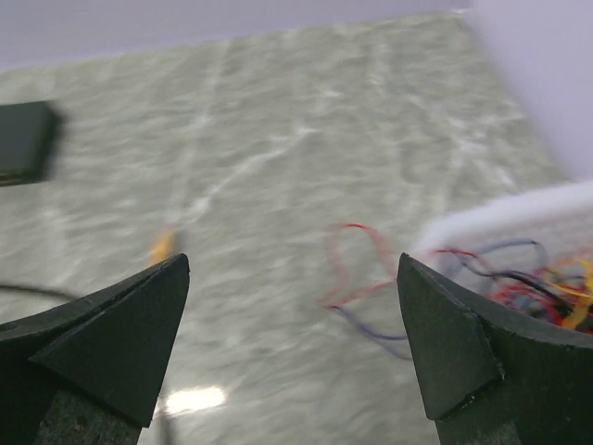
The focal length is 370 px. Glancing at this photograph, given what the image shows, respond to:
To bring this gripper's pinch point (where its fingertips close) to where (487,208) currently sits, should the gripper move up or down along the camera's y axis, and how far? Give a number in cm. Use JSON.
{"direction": "up", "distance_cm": 2.6}

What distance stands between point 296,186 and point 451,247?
185mm

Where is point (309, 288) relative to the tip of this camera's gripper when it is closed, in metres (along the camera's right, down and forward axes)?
(0.010, 0.041, 0.167)

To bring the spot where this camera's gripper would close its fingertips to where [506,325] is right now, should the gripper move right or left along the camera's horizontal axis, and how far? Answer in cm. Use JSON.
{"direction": "right", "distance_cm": 4.9}

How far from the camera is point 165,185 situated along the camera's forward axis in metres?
0.38

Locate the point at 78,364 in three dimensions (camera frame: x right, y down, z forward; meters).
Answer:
(-0.049, 0.031, 0.078)

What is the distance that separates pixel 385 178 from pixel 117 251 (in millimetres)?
271

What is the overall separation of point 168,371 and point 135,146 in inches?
9.75

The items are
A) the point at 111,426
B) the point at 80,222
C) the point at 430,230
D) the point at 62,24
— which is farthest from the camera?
the point at 62,24

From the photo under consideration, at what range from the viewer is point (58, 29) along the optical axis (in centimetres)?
46.3

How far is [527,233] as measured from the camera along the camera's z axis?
234mm

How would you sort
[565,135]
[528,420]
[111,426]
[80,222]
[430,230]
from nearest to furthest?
1. [528,420]
2. [111,426]
3. [430,230]
4. [80,222]
5. [565,135]

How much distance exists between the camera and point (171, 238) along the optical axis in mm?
345

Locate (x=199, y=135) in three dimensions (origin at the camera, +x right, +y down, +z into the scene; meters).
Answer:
(-0.117, -0.096, 0.411)

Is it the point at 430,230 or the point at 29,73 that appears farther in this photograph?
the point at 29,73

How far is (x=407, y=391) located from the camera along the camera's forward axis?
273mm

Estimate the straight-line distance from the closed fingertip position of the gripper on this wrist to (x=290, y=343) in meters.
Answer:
0.17

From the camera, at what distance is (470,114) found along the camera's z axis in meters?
0.42

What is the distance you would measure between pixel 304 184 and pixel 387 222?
0.09 m

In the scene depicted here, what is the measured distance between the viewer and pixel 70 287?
1.061 feet

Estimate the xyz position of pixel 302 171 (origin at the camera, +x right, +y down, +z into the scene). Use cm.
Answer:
(-0.1, -5.1, 38.1)

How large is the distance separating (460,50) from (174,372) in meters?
0.50

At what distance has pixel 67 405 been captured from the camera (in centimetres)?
7.5

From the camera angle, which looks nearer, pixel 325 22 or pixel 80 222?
pixel 80 222

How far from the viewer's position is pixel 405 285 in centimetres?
13.7

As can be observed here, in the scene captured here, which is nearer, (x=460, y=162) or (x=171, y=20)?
(x=460, y=162)

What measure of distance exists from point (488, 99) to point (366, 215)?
0.22 m
